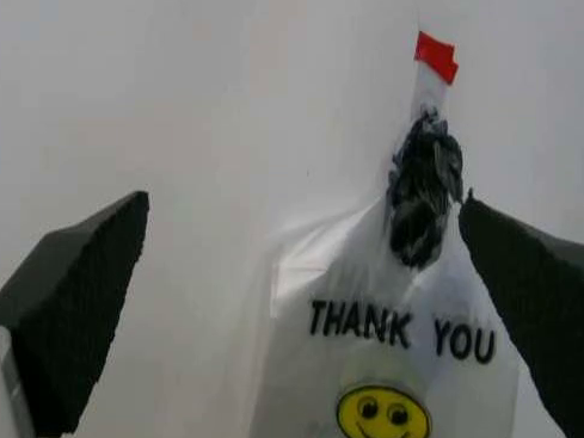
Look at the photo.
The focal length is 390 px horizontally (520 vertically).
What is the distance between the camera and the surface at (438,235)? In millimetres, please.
around 450 millimetres
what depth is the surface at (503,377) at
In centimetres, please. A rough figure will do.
around 48 centimetres
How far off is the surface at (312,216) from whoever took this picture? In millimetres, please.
around 433 millimetres
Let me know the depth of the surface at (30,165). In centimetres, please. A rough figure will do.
around 34 centimetres
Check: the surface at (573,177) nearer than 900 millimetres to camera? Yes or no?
yes
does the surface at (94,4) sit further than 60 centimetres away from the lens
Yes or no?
no
